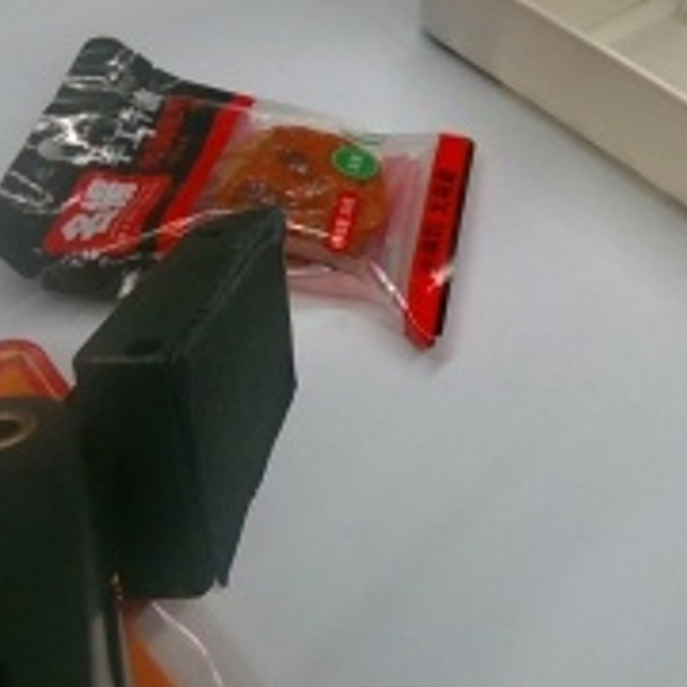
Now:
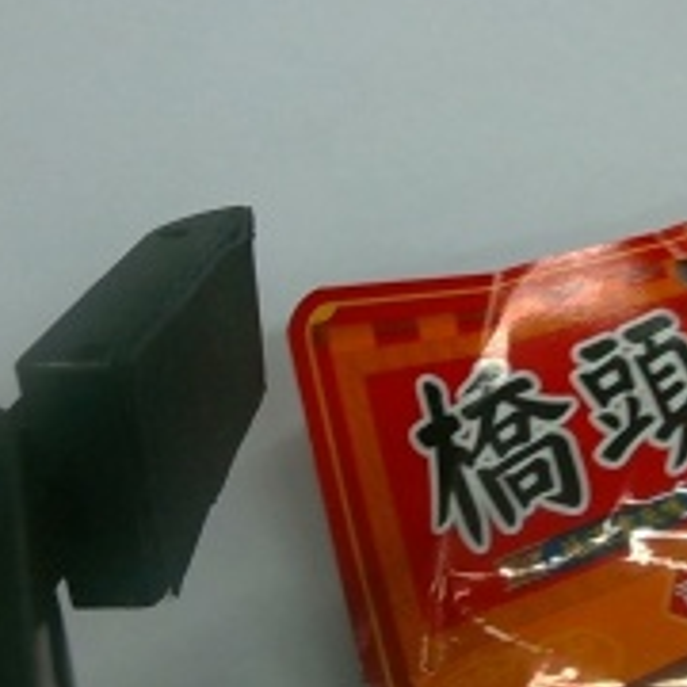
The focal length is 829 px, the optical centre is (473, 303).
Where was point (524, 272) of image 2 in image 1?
out of view
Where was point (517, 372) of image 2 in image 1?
out of view
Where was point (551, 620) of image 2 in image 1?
out of view
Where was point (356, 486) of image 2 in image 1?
out of view
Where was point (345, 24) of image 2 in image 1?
out of view
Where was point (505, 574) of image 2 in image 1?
out of view
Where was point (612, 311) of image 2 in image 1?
out of view
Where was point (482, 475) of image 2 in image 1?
out of view
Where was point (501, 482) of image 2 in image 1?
out of view
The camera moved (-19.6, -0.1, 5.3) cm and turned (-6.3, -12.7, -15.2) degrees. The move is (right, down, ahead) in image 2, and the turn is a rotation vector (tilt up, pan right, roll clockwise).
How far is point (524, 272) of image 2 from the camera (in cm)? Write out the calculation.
Same point in image 1: out of view, so can't triangulate
Depth ≈ 16.9 cm
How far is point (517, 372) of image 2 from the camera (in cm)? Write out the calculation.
Same point in image 1: out of view, so can't triangulate
Depth ≈ 15.8 cm
